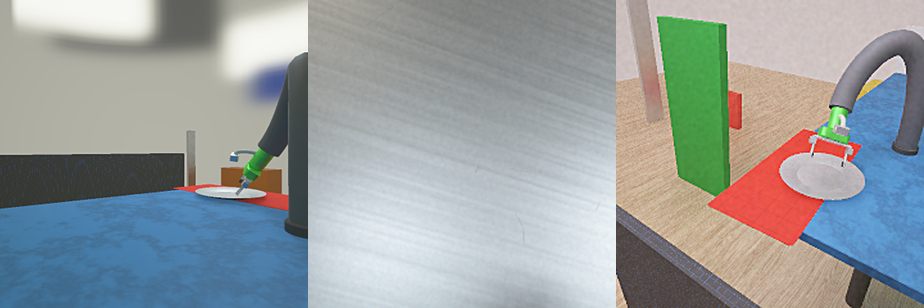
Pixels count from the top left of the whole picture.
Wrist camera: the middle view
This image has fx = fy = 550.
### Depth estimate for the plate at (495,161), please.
about 13.3 centimeters

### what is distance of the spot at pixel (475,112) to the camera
about 13.5 centimeters

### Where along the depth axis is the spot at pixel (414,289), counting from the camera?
about 12.4 centimeters

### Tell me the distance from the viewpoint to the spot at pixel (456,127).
about 13.3 centimeters

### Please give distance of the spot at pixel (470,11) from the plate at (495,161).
about 3.8 centimeters

